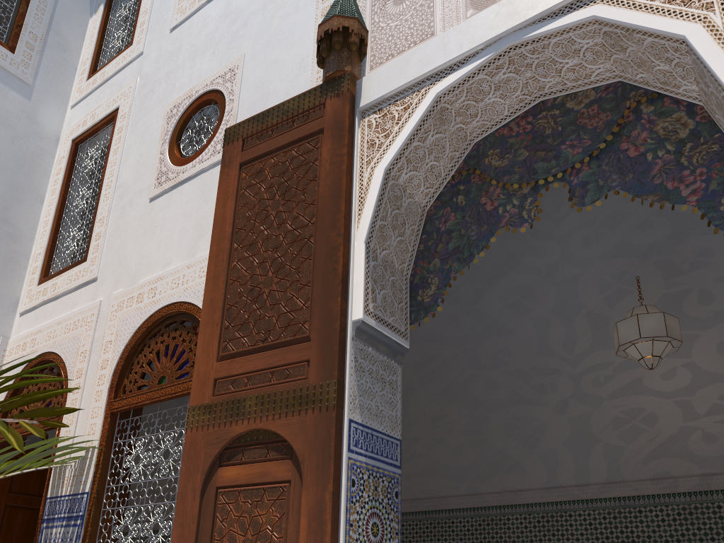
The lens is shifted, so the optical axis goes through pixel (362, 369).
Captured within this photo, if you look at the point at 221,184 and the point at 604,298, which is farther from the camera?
the point at 604,298

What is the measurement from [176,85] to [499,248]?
2.40 meters

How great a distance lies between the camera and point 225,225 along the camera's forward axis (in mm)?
2208

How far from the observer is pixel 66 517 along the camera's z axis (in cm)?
244

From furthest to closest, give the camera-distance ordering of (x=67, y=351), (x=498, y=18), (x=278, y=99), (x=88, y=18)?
(x=88, y=18)
(x=67, y=351)
(x=278, y=99)
(x=498, y=18)

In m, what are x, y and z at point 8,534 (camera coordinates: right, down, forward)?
(-1.69, 0.79, 2.96)

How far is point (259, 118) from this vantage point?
7.58 feet

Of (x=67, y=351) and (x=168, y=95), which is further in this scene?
(x=168, y=95)

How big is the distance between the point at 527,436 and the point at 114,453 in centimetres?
246

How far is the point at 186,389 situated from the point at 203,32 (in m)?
1.91

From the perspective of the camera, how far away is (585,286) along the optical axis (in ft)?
12.9

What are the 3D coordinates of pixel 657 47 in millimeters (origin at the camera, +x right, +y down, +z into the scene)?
(759, -827, 1589)

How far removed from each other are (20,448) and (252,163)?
1.45 m

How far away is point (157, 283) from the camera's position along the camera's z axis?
101 inches

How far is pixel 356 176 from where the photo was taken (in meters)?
2.03

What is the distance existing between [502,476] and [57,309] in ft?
8.87

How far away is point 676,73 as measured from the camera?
5.36 ft

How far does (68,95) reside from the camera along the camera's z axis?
3.87m

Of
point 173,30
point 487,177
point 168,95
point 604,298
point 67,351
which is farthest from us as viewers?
point 604,298

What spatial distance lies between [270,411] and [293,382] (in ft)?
0.36

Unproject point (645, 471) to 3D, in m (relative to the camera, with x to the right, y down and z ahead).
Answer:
(1.56, 0.56, 3.40)

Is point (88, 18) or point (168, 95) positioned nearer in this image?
point (168, 95)

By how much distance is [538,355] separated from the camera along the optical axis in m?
3.99
